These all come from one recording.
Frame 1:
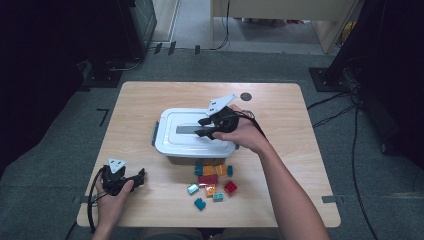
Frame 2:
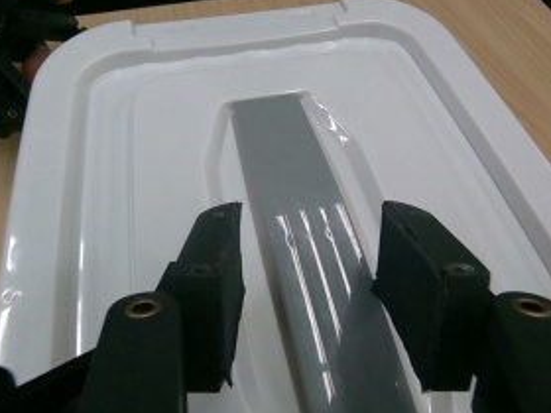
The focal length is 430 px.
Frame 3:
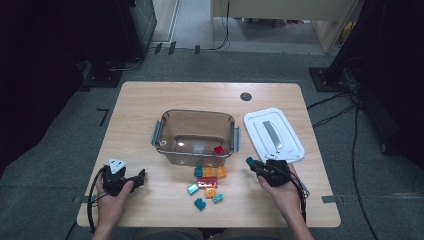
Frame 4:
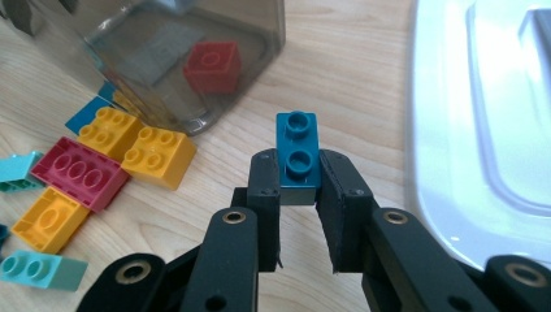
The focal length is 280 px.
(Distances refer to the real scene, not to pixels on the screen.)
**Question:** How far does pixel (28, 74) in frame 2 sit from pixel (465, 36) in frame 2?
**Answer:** Around 372 mm

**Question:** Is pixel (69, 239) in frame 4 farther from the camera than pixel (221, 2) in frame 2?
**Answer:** No

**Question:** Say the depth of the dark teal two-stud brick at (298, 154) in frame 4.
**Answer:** Around 101 mm

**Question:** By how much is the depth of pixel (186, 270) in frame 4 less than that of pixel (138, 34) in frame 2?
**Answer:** 112 mm

